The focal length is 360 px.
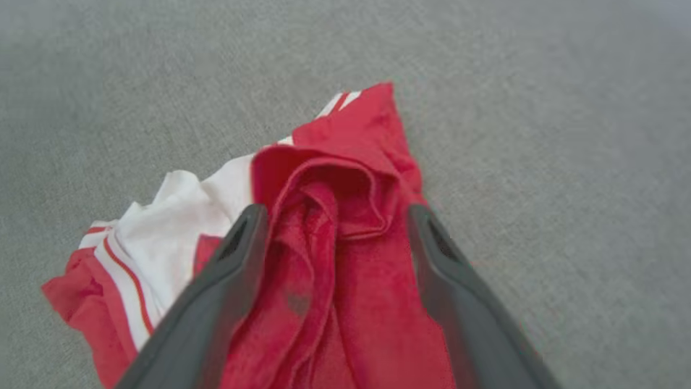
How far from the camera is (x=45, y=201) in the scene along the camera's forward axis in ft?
0.612

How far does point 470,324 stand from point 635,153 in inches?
7.18

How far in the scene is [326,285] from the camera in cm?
13.0

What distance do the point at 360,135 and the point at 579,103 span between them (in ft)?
0.443

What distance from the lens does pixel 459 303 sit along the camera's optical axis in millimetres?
76

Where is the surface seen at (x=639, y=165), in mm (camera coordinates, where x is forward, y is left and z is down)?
(187, -155, -15)

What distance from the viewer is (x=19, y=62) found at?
222mm

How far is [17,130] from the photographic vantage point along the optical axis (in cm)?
20.4

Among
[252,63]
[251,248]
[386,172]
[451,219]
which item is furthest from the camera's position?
[252,63]

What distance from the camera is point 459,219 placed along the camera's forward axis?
0.562ft

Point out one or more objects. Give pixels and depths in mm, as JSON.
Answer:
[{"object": "garment", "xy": [364, 132], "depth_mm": 162}]

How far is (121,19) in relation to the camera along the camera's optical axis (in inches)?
8.94

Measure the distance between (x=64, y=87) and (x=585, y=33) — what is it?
1.097 ft

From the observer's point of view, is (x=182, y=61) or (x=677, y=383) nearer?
(x=677, y=383)

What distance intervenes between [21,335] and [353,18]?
0.254 meters

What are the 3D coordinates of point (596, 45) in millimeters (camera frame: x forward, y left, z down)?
(225, -160, -95)

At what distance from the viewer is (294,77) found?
0.670 ft

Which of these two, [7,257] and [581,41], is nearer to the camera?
[7,257]
